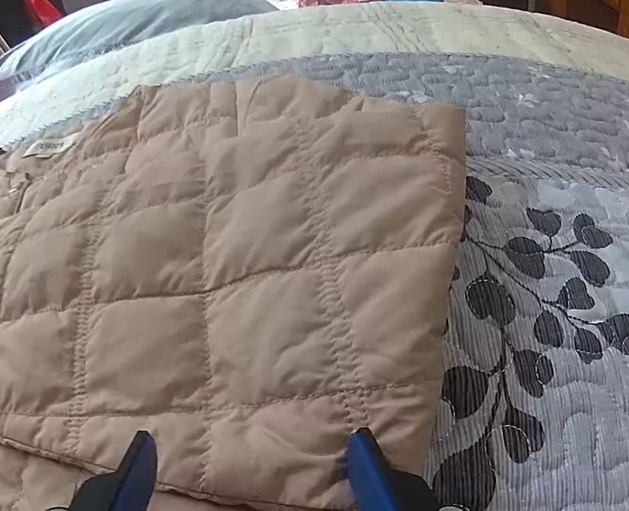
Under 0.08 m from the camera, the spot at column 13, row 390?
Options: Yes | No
No
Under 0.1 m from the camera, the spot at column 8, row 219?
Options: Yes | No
No
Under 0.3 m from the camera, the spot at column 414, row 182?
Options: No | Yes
Yes
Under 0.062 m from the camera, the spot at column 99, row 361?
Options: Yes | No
No
